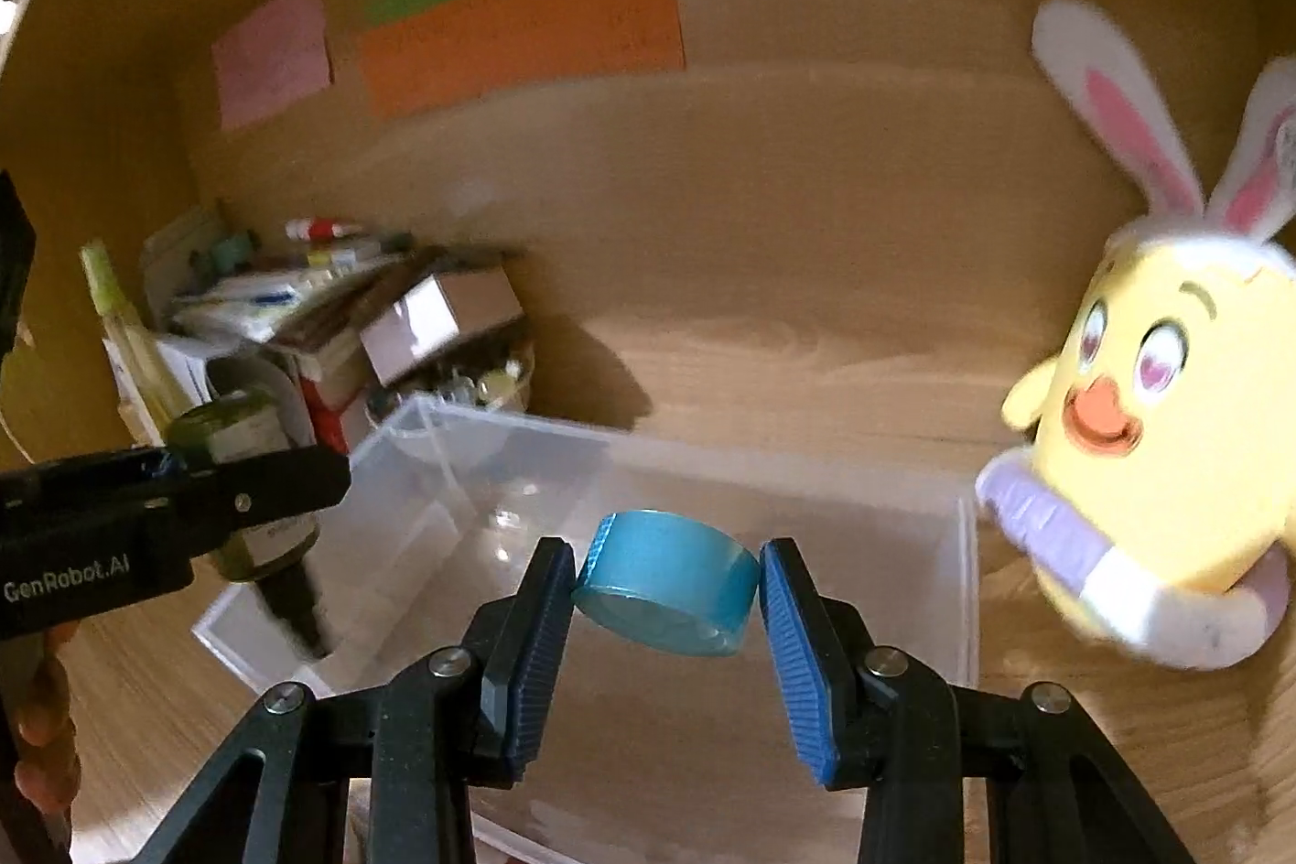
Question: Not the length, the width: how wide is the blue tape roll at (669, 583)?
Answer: Approximately 36 mm.

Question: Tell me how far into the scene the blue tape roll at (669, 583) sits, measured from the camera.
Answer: Close to 106 mm.

